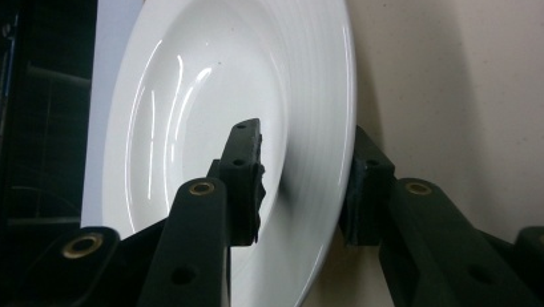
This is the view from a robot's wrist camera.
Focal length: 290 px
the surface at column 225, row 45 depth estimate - 7 in
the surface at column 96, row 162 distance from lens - 15 in
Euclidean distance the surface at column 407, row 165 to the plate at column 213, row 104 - 5 in
